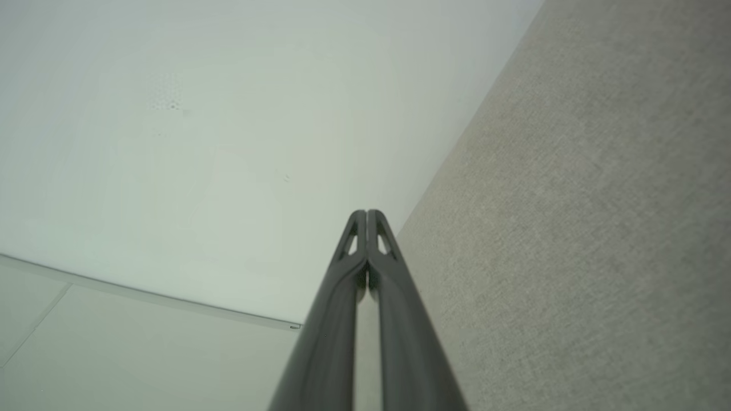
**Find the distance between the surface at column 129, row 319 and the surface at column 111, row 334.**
6 cm

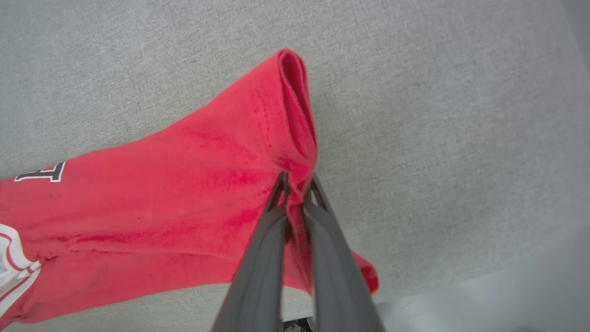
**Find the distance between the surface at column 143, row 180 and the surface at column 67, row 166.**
8 cm

